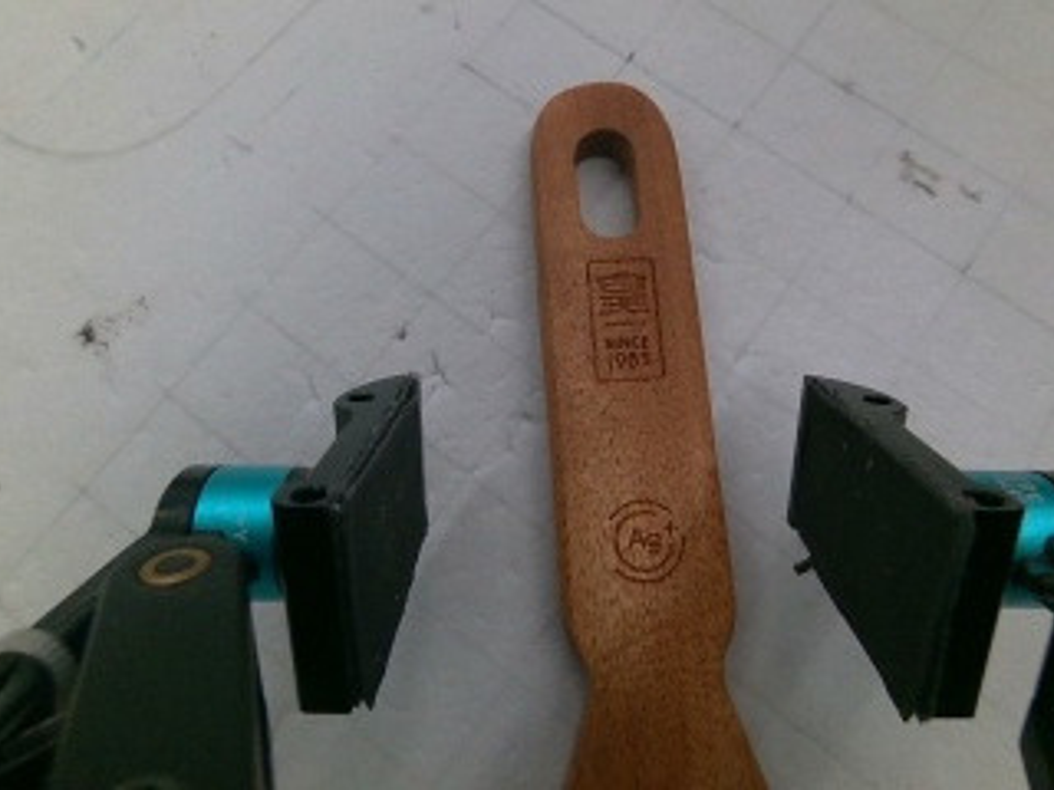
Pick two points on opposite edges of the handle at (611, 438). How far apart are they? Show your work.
Real size ≈ 2.4 cm
Edge pixels: (552, 442), (710, 432)
Size in pixels = √((710 - 552)² + (442 - 432)²) = 158 px
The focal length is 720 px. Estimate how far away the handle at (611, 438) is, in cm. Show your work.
Distance from the camera = focal length × real size / size in pixels = 720 × 2.4 / 158 = 10.9 cm
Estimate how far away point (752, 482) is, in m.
0.12
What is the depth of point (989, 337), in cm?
12.1
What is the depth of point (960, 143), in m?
0.13
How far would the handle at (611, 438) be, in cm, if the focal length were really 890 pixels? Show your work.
Distance from the camera = focal length × real size / size in pixels = 890 × 2.4 / 158 = 13.5 cm
